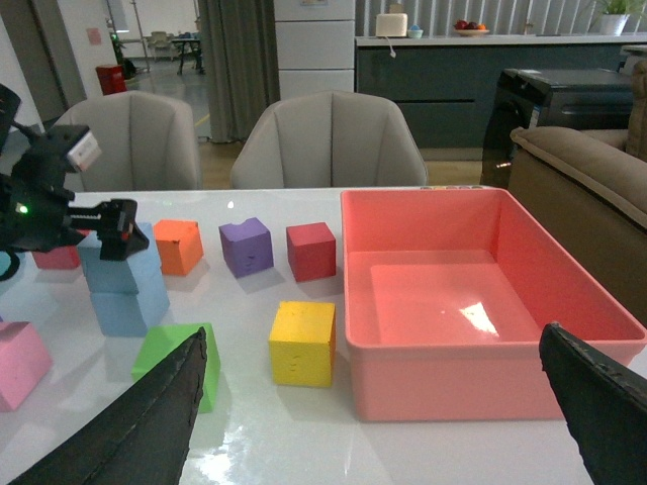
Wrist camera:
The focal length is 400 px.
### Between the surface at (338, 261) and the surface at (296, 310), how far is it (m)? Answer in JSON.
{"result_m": 0.218}

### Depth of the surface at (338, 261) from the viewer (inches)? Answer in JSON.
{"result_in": 24.8}

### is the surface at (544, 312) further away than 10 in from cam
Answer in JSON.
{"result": true}

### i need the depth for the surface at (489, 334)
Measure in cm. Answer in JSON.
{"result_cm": 47.7}

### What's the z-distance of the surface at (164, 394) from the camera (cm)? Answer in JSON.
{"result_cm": 7.8}

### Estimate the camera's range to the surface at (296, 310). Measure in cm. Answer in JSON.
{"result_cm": 42.2}

